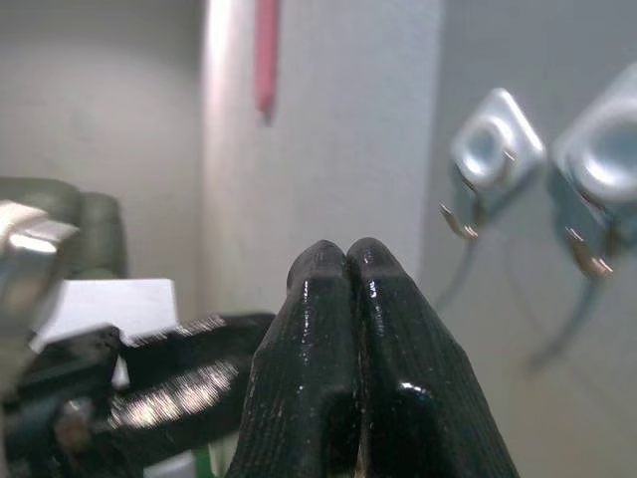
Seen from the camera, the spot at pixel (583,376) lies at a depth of 14.1 centimetres.
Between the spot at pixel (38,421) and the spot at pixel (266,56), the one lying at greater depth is the spot at pixel (266,56).
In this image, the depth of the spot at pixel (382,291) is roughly 7.2 centimetres.
